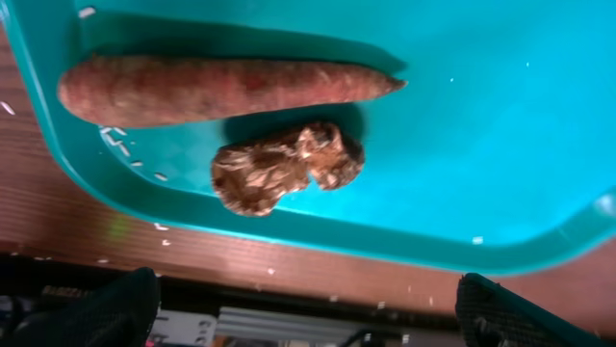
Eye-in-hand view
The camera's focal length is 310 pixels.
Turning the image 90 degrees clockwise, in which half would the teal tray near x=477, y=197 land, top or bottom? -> bottom
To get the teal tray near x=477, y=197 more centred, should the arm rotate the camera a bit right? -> yes
